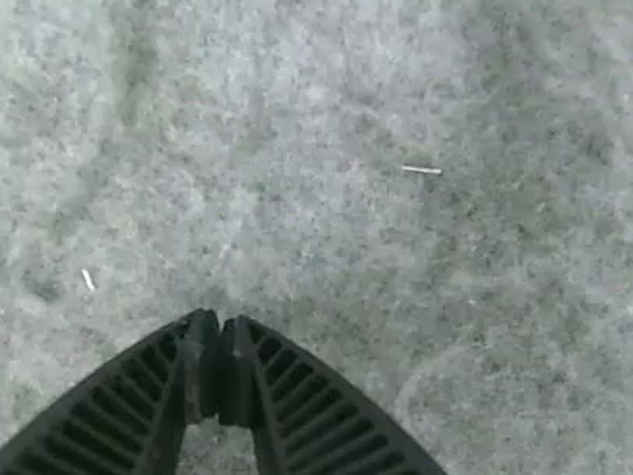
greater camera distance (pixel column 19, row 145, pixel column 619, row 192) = pixel column 619, row 192
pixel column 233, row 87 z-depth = 13.1 cm
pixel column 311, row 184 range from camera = 13.5 cm
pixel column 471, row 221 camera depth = 14.2 cm
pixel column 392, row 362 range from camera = 14.0 cm
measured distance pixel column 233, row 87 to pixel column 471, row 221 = 5.3 cm
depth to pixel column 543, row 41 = 14.3 cm
